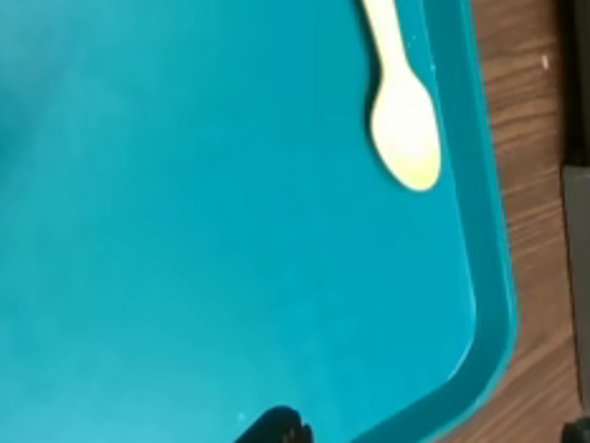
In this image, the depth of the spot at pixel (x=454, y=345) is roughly 41.6 centimetres.
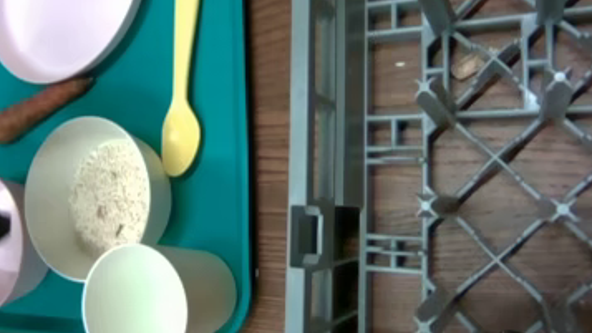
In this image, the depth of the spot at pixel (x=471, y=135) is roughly 31.3 centimetres.
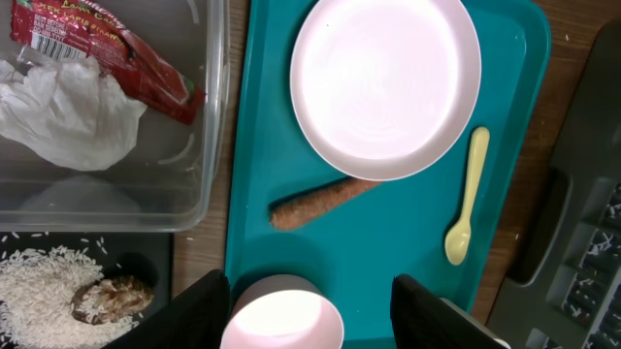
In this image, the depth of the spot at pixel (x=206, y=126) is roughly 18.5 centimetres.
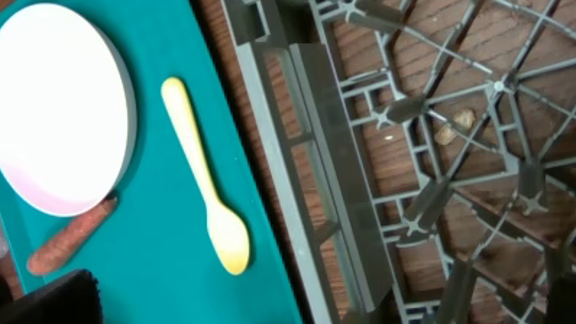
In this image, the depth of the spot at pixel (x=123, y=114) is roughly 38.4 centimetres.
